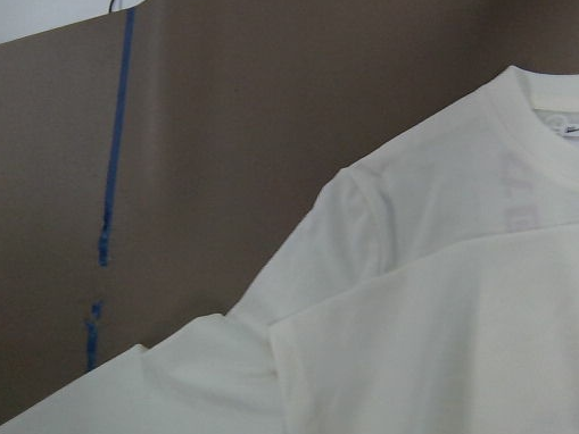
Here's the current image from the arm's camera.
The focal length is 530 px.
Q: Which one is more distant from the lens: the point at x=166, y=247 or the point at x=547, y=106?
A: The point at x=166, y=247.
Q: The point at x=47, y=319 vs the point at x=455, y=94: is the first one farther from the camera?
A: Yes.
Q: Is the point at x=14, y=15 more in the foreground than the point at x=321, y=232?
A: No.
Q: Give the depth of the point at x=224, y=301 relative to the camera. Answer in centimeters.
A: Approx. 39.2cm.
